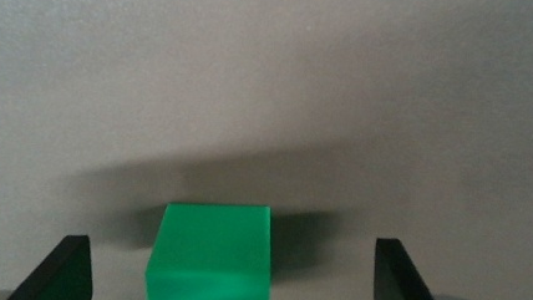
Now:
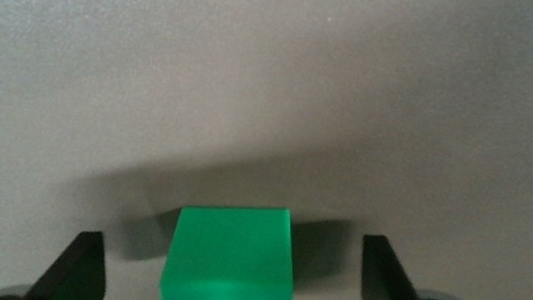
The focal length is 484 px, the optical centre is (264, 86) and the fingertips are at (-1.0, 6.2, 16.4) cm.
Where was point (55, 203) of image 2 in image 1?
[46, 198]
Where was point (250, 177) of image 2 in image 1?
[233, 175]
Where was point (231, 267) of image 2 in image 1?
[213, 260]
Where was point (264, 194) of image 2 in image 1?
[246, 191]
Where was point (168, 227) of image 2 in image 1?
[155, 221]
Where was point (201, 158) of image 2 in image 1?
[186, 157]
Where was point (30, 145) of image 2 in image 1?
[23, 142]
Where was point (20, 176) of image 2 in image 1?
[13, 172]
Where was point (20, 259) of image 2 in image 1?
[11, 252]
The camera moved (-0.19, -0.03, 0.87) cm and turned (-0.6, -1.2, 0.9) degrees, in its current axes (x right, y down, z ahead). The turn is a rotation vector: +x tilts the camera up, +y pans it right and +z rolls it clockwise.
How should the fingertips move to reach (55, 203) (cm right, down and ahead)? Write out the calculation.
In image 1: (46, 198)
Lens distortion: small
Corrected for the turn = (46, 198) rotated by (0.6, 1.2, -0.9) degrees = (60, 195)
Shift in y = 195 − 203 = -8 px, too small to triangulate
Depth ≈ 15.1 cm
Right of the camera = (x − centre x) × depth ÷ focal length = (55 − 264) × 15.1 ÷ 484 = -6.5 cm
Down from the camera = (y − centre y) × depth ÷ focal length = (203 − 86) × 15.1 ÷ 484 = 3.7 cm
Offset = (right, down, depth) − fingertips = (-6.5, 3.7, 15.1) − (-1.0, 6.2, 16.4) = (-5.5, -2.5, -1.3) cm
Between the fingers? no
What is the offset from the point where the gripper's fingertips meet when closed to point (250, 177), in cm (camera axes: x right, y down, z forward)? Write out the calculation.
In image 1: (233, 175)
Lens distortion: small
Corrected for the turn = (233, 175) rotated by (0.6, 1.2, -0.9) degrees = (245, 170)
Shift in y = 170 − 177 = -7 px, too small to triangulate
Depth ≈ 14.5 cm
Right of the camera = (x − centre x) × depth ÷ focal length = (250 − 264) × 14.5 ÷ 484 = -0.4 cm
Down from the camera = (y − centre y) × depth ÷ focal length = (177 − 86) × 14.5 ÷ 484 = 2.7 cm
Offset = (right, down, depth) − fingertips = (-0.4, 2.7, 14.5) − (-1.0, 6.2, 16.4) = (0.6, -3.5, -1.9) cm
Between the fingers? no
